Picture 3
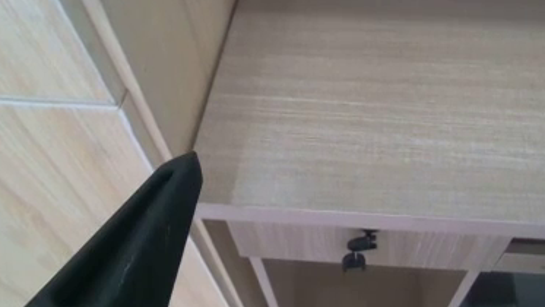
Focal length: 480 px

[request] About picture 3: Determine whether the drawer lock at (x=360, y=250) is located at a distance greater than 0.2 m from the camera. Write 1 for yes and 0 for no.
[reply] 1
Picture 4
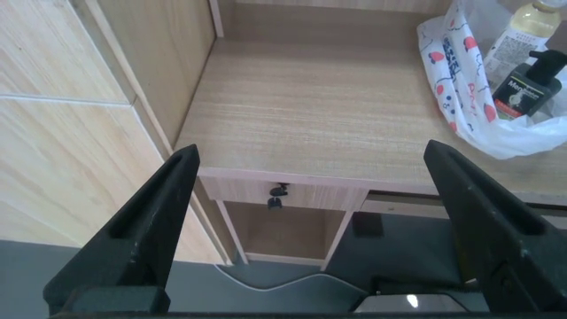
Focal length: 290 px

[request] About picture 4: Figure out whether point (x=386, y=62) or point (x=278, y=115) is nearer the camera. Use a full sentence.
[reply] Looking at point (x=278, y=115) and point (x=386, y=62), the camera sits closer to point (x=278, y=115).
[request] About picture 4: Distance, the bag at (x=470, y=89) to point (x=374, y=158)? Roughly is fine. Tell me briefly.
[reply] Straight-line distance, the bag at (x=470, y=89) to point (x=374, y=158): 0.18 m.
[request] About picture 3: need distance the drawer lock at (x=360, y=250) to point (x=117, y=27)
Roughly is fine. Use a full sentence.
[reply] Between the drawer lock at (x=360, y=250) and point (x=117, y=27), the distance is 0.27 m.
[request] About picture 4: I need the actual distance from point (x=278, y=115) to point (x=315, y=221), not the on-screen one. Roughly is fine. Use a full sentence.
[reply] The direct distance between point (x=278, y=115) and point (x=315, y=221) works out to 0.56 m.
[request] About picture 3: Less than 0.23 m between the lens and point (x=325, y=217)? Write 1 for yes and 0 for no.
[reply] 0
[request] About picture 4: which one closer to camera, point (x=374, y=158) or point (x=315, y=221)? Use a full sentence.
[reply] Measured from the camera, the closer of point (x=374, y=158) and point (x=315, y=221) is point (x=374, y=158).
